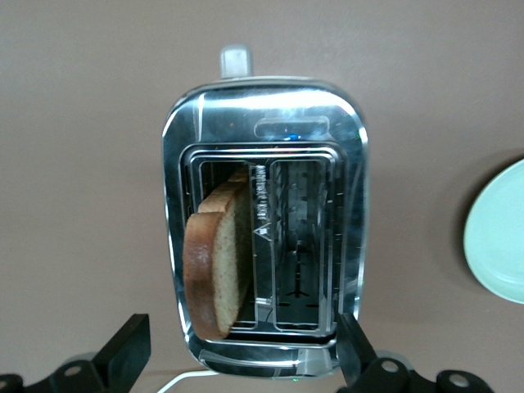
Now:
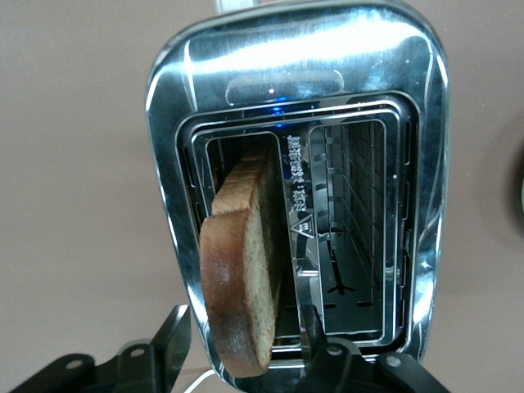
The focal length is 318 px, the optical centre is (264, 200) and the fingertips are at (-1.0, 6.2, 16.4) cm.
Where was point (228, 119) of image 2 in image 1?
[217, 149]
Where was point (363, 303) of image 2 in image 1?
[311, 304]
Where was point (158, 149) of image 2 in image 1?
[167, 164]
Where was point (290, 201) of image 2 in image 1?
[255, 211]
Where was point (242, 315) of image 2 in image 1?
[207, 283]
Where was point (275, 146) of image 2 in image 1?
[248, 171]
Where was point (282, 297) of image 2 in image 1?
[248, 294]
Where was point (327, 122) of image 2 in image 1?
[283, 158]
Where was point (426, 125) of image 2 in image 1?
[351, 167]
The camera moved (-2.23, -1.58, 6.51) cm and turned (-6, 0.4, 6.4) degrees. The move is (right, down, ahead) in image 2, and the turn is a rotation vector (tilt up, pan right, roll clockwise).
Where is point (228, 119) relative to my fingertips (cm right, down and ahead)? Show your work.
Match in image 1: (217, 149)
Lens distortion: small
Corrected for the turn = (217, 149) rotated by (6, -0.4, -6.4) degrees = (206, 120)
Disparity in x = 206 − 228 = -22 px
Pixels from centre = 206 − 264 = -58 px
Depth = (focal length × move right − pixels from centre × move ahead) ÷ disparity = (318 × (-2.23) − (-58) × 6.51) ÷ (-22) = (-709.14 − (-377.58)) ÷ (-22) = -331.56 ÷ (-22) = 15.1 cm
Right of the camera = (x − centre x) × depth ÷ focal length = (228 − 264) × 15.1 ÷ 318 = -1.7 cm
Down from the camera = (y − centre y) × depth ÷ focal length = (119 − 200) × 15.1 ÷ 318 = -3.8 cm
From the fingertips = (right, down, depth) − fingertips = (-1.7, -3.8, 15.1) − (-1.0, 6.2, 16.4) = (-0.7, -10.0, -1.3) cm
Between the fingers? no
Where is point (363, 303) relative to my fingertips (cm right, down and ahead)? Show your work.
Match in image 1: (311, 304)
Lens distortion: small
Corrected for the turn = (311, 304) rotated by (6, -0.4, -6.4) degrees = (317, 263)
Disparity in x = 317 − 363 = -46 px
Pixels from centre = 317 − 264 = 53 px
Depth = (focal length × move right − pixels from centre × move ahead) ÷ disparity = (318 × (-2.23) − 53 × 6.51) ÷ (-46) = (-709.14 − 345.03) ÷ (-46) = -1054.17 ÷ (-46) = 22.9 cm
Right of the camera = (x − centre x) × depth ÷ focal length = (363 − 264) × 22.9 ÷ 318 = 7.1 cm
Down from the camera = (y − centre y) × depth ÷ focal length = (303 − 200) × 22.9 ÷ 318 = 7.4 cm
From the fingertips = (right, down, depth) − fingertips = (7.1, 7.4, 22.9) − (-1.0, 6.2, 16.4) = (8.1, 1.2, 6.5) cm
Between the fingers? no
